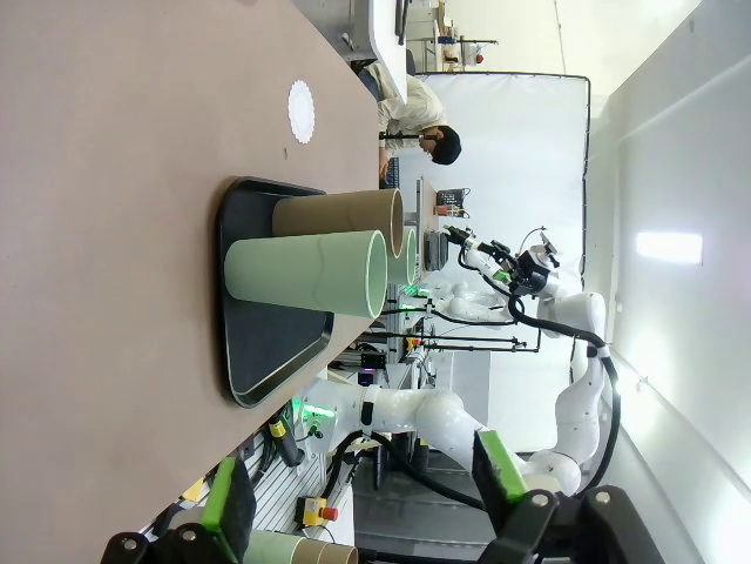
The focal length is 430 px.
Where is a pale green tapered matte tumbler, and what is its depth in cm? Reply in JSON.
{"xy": [332, 270], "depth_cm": 37.0}
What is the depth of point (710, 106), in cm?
189.5
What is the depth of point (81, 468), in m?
0.23
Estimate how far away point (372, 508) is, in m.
3.18
